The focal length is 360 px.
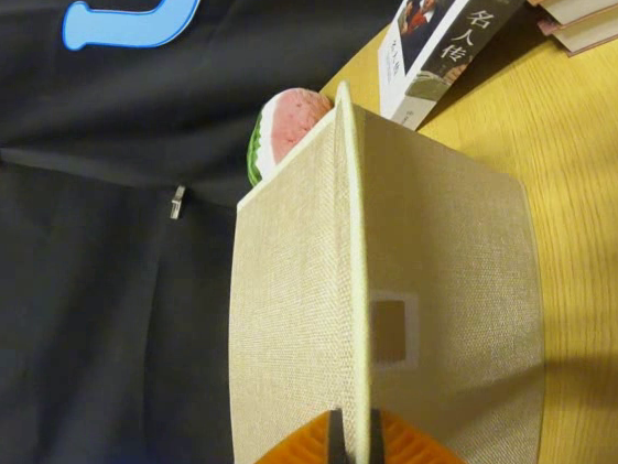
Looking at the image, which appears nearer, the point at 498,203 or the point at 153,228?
the point at 498,203

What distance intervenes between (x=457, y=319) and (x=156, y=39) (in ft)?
2.684

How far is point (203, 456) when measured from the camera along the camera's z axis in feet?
2.816

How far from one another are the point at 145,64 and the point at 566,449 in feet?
3.238

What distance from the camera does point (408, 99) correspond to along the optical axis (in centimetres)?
34.5

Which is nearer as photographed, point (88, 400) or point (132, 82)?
point (132, 82)

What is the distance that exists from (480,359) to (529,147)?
0.704ft

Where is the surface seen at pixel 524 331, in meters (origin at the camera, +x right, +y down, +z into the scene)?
(0.143, 0.074, 0.201)

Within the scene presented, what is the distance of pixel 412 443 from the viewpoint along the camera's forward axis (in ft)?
0.332

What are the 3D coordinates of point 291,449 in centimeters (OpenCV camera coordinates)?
(-0.9, 8.5, 10.4)

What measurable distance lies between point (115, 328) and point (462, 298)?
3.386ft

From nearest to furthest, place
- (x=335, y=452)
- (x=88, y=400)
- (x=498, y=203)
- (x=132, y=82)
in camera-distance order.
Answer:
(x=335, y=452) < (x=498, y=203) < (x=132, y=82) < (x=88, y=400)

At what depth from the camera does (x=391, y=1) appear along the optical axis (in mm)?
525

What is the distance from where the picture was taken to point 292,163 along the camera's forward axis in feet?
0.776

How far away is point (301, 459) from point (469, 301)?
0.133m

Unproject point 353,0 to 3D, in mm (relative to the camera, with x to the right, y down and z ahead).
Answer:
(59, -496, 535)

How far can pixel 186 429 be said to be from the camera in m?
0.879

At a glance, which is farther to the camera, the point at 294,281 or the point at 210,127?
the point at 210,127

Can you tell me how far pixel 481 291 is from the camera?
0.621 feet

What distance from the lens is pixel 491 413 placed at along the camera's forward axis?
6.43 inches

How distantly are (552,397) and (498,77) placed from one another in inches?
13.46

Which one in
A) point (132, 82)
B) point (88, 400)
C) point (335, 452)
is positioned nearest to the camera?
point (335, 452)

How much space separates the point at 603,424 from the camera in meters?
0.148
